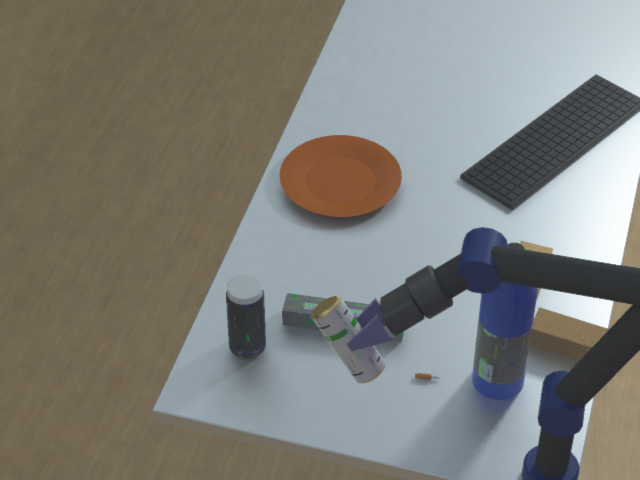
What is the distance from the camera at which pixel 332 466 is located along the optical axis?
11.652 feet

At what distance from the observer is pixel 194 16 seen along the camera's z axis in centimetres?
482.4

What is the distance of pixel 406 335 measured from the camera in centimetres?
261.7

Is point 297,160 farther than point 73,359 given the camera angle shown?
No

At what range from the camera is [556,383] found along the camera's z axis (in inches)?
88.97

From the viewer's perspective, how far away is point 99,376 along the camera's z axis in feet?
12.296

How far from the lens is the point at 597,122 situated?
300.2 cm

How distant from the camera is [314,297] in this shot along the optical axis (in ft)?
8.625

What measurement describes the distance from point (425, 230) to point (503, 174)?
20.8 cm

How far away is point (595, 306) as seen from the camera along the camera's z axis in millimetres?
2667

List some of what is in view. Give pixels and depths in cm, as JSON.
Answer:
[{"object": "plate", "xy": [340, 175], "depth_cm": 290.7}, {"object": "box", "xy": [564, 334], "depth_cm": 256.3}]

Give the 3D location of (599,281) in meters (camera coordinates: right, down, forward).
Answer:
(0.389, 0.058, 2.098)

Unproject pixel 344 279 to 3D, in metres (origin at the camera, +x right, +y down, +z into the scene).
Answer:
(0.044, 0.071, 2.713)

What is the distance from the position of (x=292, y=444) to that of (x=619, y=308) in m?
1.686

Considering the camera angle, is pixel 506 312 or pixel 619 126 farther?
pixel 619 126

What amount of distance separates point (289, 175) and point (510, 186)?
422 millimetres

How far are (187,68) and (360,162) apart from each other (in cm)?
180.6
